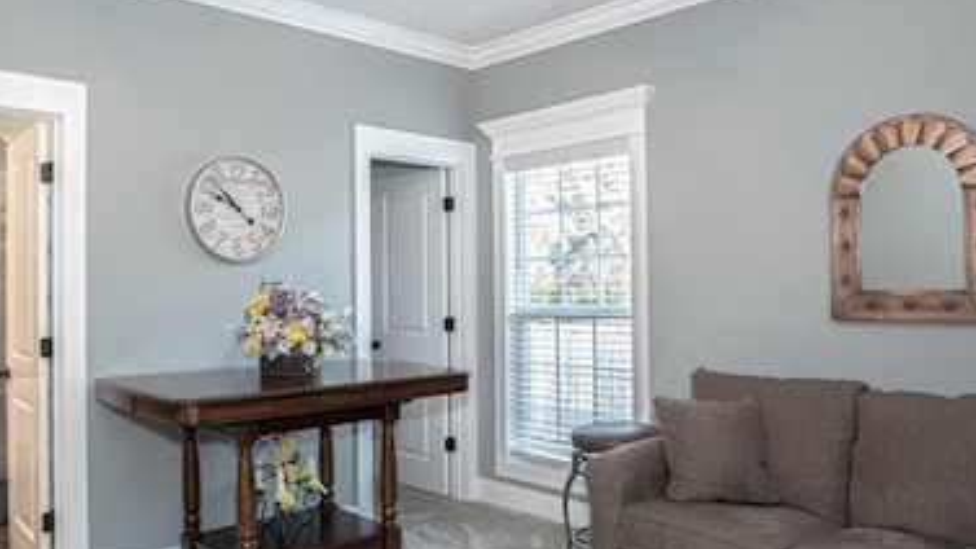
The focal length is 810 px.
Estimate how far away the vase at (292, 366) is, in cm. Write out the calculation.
Edges: (258, 368), (319, 368)
Real size ≈ 26.0 cm
Size in pixels = 319 - 258 = 61 px
Depth = focal length * real size / size in pixels = 810 * 26.0 / 61 = 345.2 cm
